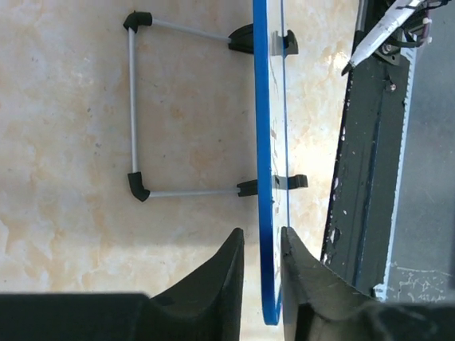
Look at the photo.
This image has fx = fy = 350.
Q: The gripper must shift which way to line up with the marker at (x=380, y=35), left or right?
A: right
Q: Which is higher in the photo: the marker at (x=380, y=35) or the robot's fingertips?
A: the marker at (x=380, y=35)
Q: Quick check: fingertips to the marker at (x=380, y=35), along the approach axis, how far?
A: approx. 9 cm
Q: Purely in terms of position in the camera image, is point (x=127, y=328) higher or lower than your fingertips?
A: lower
